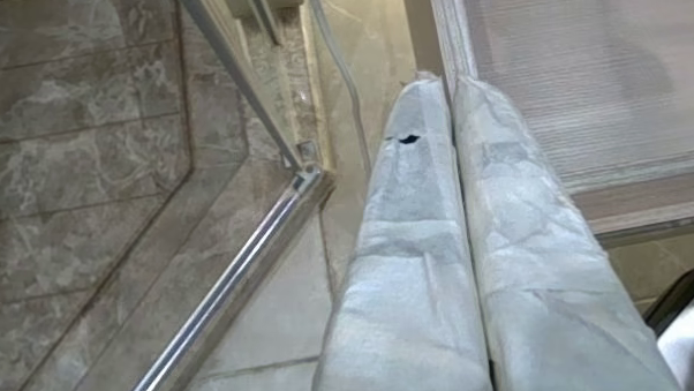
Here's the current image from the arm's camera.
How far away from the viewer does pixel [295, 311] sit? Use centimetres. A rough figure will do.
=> 75 cm.
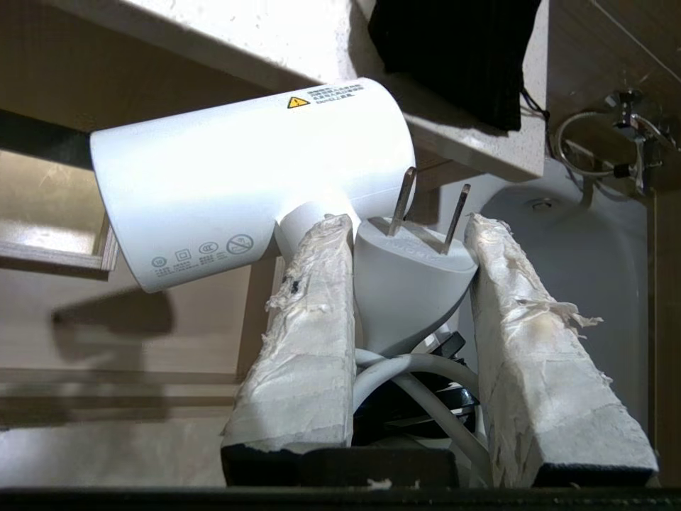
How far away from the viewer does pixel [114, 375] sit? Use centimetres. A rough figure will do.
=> 79 cm.
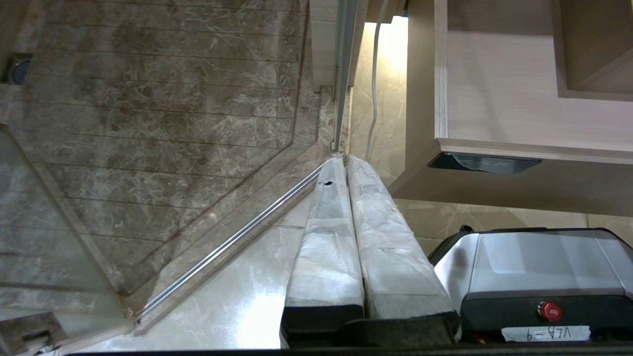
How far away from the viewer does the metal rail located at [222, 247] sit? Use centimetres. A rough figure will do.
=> 70 cm.
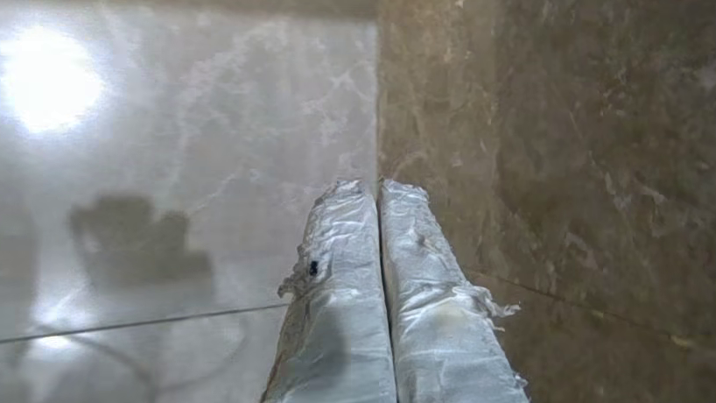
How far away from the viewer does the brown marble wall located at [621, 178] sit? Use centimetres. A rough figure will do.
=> 41 cm.
